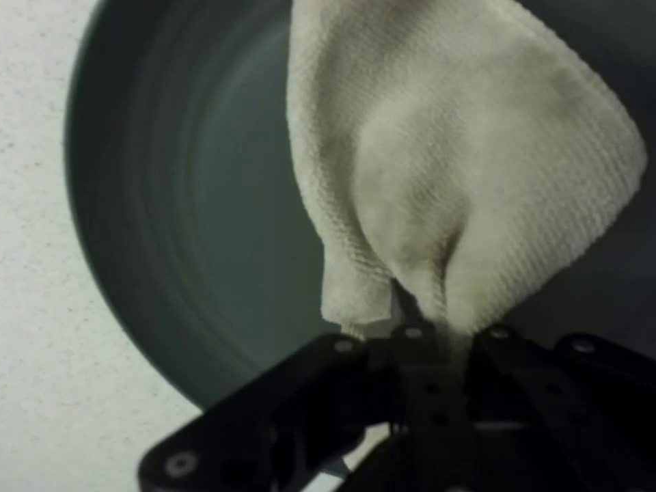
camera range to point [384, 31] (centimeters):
15.2
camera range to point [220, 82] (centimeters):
19.0
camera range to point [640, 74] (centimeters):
16.1
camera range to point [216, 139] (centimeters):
20.2
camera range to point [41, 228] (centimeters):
25.0
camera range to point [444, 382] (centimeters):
9.9
